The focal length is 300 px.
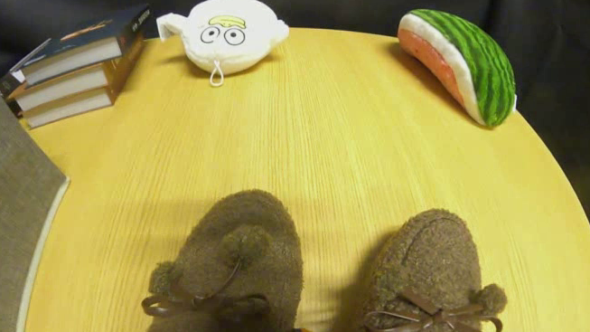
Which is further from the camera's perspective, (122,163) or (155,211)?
(122,163)

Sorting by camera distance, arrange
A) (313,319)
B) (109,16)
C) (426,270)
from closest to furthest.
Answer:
(426,270) < (313,319) < (109,16)

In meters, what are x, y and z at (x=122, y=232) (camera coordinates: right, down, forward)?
(-0.152, 0.062, 0.225)

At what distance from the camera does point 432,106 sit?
390 millimetres

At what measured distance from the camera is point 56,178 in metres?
0.24

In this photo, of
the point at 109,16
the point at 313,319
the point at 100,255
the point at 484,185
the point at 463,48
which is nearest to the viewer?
the point at 313,319

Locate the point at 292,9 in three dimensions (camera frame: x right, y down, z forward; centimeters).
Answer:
(0.9, -45.5, 65.0)

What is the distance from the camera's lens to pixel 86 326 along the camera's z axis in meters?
0.16

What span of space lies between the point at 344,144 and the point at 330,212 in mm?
99

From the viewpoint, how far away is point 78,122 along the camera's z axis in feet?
1.16

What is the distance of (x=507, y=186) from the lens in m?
0.28

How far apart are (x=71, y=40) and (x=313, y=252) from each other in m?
0.49

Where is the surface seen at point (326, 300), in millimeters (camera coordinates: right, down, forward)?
(25, 107, 189)

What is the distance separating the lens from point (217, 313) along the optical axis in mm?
110

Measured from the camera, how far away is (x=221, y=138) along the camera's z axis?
31.5 cm

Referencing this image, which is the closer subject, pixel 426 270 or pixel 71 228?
pixel 426 270

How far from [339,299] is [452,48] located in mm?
397

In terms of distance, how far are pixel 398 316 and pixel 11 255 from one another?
29.8 centimetres

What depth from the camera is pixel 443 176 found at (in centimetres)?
28.7

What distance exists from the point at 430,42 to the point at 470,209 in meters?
0.30

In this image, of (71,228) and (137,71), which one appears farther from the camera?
(137,71)

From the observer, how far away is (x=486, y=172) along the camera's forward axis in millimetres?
299

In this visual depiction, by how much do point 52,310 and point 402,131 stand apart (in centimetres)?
41.9
